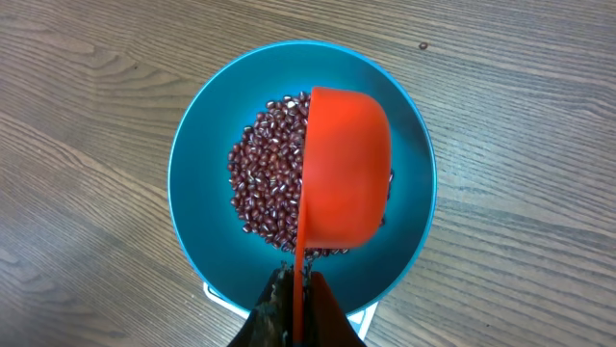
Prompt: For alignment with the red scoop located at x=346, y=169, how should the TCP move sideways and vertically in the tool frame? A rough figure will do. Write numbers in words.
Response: right: one centimetre / up: three centimetres

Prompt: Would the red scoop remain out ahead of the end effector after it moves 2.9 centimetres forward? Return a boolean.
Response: false

